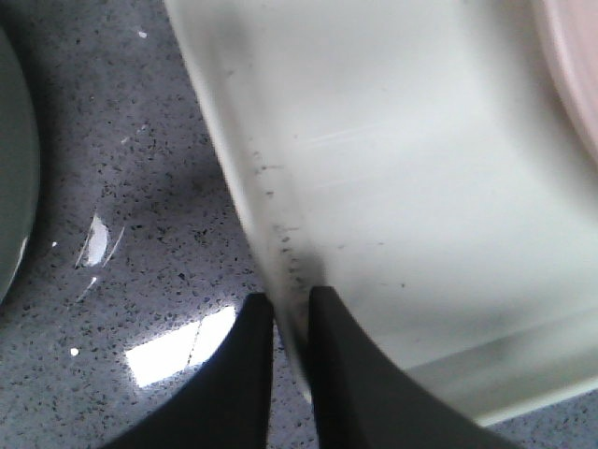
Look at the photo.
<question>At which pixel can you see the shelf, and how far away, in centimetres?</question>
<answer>I can't spot any shelf.</answer>
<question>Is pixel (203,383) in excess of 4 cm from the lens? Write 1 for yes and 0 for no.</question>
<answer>1</answer>
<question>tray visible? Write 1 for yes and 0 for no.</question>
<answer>1</answer>
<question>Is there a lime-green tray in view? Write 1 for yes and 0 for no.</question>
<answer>0</answer>
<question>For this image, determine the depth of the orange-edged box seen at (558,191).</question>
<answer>This image doesn't seem to have an orange-edged box in it.</answer>
